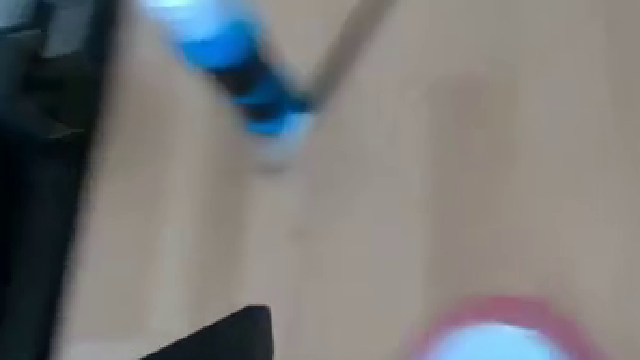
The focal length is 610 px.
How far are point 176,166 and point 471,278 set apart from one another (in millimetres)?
167

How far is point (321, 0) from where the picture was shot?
352mm

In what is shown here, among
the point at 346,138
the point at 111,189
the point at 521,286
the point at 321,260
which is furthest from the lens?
the point at 111,189

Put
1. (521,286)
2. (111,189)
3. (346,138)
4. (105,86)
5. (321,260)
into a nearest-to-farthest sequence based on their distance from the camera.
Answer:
1. (521,286)
2. (321,260)
3. (346,138)
4. (111,189)
5. (105,86)

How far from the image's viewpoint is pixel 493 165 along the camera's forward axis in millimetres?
286

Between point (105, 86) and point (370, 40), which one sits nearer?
point (370, 40)

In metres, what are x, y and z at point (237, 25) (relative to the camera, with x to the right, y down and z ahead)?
(-0.032, -0.063, 0.265)

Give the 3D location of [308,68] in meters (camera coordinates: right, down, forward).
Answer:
(-0.004, -0.060, 0.338)

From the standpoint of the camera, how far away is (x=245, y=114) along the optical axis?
309 millimetres

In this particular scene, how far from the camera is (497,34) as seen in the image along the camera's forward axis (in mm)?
312

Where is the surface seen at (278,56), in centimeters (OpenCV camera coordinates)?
(-2.0, -6.7, 34.6)

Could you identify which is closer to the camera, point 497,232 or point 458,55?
point 497,232

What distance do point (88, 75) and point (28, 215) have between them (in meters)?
0.09

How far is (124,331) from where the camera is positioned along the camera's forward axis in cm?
31.1

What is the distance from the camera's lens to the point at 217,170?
0.33 m

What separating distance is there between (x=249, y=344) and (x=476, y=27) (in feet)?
0.86

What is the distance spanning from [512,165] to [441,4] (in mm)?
102

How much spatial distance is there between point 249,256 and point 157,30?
15.3 centimetres

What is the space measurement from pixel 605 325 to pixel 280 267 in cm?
15.4

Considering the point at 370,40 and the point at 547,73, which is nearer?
the point at 547,73

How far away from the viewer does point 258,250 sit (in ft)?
1.00

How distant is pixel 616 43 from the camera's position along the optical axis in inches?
11.43

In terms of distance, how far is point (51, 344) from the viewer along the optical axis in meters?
0.32
